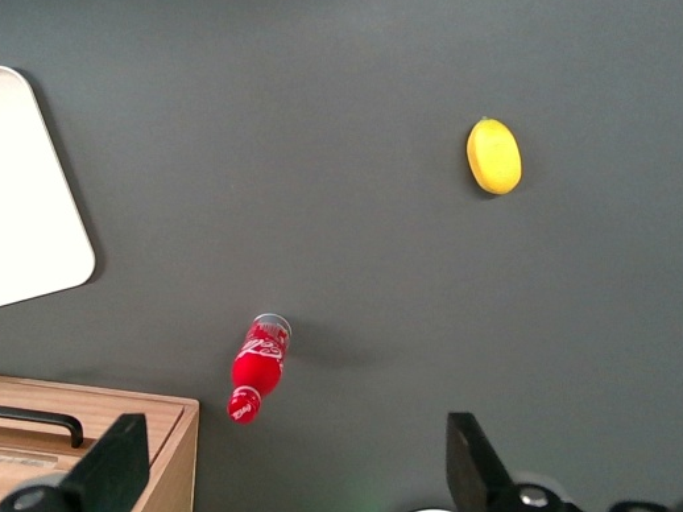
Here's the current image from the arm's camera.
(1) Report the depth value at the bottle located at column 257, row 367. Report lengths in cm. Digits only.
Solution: 51.8
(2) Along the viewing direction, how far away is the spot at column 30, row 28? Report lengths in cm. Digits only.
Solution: 54.6
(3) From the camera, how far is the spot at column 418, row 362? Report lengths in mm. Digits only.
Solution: 652
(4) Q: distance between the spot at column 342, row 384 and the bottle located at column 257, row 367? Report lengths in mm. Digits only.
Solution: 171
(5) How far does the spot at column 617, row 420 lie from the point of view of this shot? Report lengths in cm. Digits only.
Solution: 67.9
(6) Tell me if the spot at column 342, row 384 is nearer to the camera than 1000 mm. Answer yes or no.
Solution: Yes
